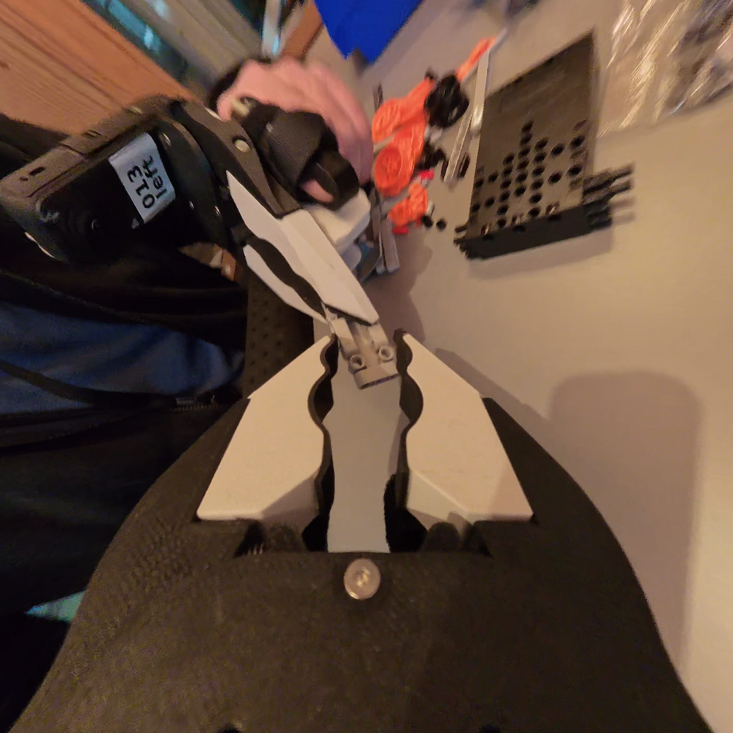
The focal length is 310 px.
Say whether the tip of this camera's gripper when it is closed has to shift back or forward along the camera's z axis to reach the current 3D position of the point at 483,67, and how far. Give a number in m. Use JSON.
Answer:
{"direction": "forward", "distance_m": 0.079}

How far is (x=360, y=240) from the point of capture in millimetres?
262

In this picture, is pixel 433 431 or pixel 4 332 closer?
pixel 433 431

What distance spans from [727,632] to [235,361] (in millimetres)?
391

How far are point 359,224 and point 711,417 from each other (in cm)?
17.1

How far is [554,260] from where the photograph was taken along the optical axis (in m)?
0.17

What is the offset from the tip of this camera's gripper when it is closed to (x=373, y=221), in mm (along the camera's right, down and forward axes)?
(6, -114, 121)

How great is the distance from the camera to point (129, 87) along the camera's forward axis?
539 millimetres

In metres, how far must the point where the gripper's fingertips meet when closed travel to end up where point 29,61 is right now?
0.75

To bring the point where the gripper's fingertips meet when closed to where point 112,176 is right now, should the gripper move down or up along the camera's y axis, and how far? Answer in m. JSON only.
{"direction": "up", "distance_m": 0.084}

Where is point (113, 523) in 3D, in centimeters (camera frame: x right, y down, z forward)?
(-21.5, 13.4, 26.1)

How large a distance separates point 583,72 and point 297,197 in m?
0.16

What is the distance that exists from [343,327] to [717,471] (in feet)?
0.51

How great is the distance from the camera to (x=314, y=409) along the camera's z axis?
91 millimetres

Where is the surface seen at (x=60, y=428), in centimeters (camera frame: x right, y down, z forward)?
(-25.1, 5.1, 25.3)

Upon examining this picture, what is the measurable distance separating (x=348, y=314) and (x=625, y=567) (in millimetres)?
132

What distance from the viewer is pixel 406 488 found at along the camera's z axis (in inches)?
3.04

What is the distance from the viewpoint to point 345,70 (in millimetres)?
423

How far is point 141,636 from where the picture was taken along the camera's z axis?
0.04 m

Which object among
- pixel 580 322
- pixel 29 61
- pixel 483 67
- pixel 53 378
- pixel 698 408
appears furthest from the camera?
pixel 29 61

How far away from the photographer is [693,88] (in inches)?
5.44

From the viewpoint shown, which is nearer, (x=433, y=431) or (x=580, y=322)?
(x=433, y=431)

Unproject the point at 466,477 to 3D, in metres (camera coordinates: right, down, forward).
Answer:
(0.023, 0.025, 0.070)

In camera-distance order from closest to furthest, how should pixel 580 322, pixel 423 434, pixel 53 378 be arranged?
pixel 423 434
pixel 580 322
pixel 53 378

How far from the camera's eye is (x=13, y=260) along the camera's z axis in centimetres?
25.1

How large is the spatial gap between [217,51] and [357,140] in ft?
17.15
